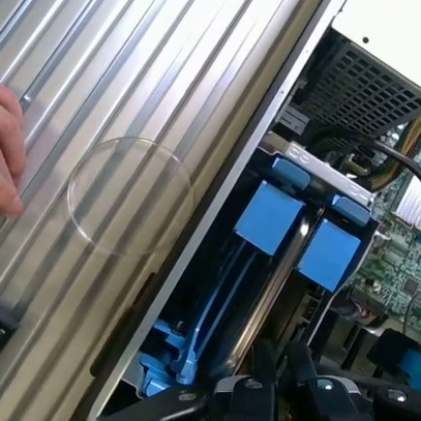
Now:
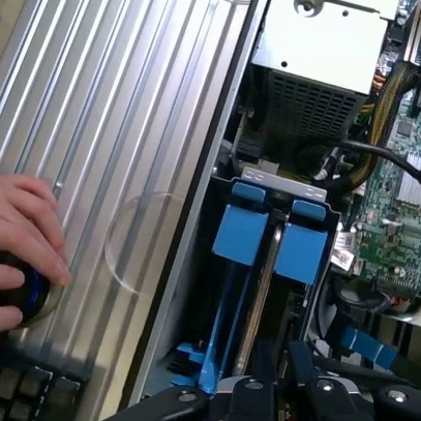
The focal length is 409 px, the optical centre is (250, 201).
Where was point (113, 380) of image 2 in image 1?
[44, 333]
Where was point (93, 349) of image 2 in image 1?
[28, 294]
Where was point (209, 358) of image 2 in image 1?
[193, 346]
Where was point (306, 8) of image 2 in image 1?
out of view
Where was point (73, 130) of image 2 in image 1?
[60, 40]
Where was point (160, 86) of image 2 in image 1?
[174, 21]
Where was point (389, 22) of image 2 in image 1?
out of view
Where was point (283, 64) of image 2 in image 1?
[365, 40]
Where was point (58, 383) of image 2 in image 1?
out of view
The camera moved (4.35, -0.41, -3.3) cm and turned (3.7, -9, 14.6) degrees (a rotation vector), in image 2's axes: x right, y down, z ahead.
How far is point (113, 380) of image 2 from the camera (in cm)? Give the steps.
Match in image 1: (44, 333)
Lens distortion: small
Without the rotation = (44, 333) rotated by (-3.7, 9, -14.6) degrees = (155, 393)
Parallax in x = 155 − 113 = 42 px
Pixels from centre = 155 − 250 = -95 px
Depth = (focal length × move right − pixels from centre × move ahead) / parallax = (409 × 4.35 − (-95) × (-3.3)) / 42 = (1779.15 − 313.5) / 42 = 1465.65 / 42 = 34.9 cm
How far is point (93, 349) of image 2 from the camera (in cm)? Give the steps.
Match in image 1: (28, 294)
Lens distortion: small
Without the rotation = (28, 294) rotated by (-3.7, 9, -14.6) degrees = (133, 358)
Parallax in x = 133 − 93 = 40 px
Pixels from centre = 133 − 250 = -117 px
Depth = (focal length × move right − pixels from centre × move ahead) / parallax = (409 × 4.35 − (-117) × (-3.3)) / 40 = (1779.15 − 386.1) / 40 = 1393.05 / 40 = 34.8 cm
